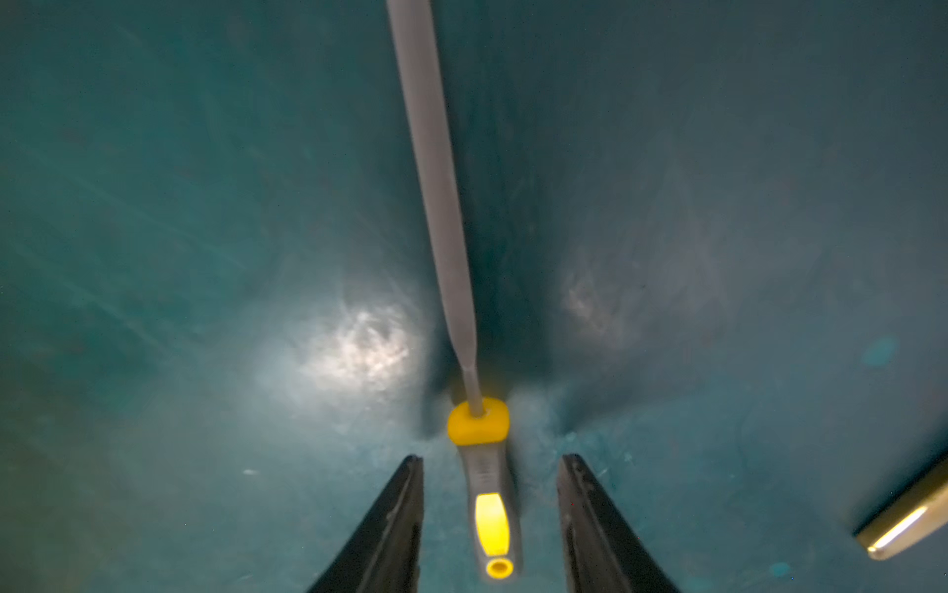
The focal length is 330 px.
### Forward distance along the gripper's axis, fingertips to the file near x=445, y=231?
14 millimetres

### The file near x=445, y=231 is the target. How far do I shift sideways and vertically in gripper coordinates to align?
7 millimetres to the left / 65 millimetres up

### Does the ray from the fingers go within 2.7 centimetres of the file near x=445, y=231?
nope

